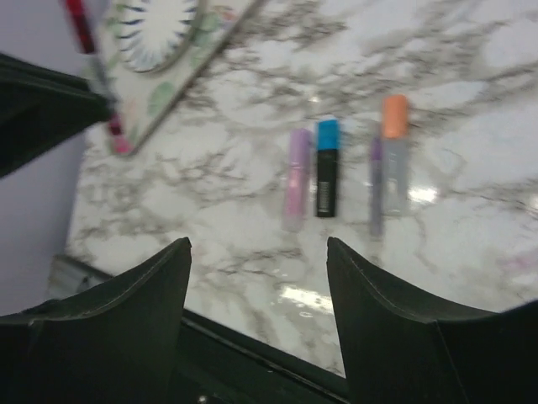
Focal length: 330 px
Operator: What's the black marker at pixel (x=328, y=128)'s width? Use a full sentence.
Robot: To grasp the black marker at pixel (x=328, y=128), the gripper must open about 2.2 centimetres.
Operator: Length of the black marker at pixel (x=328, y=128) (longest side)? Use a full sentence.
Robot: The length of the black marker at pixel (x=328, y=128) is about 10.4 centimetres.
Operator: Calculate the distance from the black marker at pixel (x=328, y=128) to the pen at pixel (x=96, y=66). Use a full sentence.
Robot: The segment joining the black marker at pixel (x=328, y=128) and the pen at pixel (x=96, y=66) has a length of 24.2 centimetres.
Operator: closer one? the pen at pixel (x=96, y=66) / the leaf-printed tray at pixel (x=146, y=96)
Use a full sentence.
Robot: Checking the pen at pixel (x=96, y=66) against the leaf-printed tray at pixel (x=146, y=96), the one with less depth is the pen.
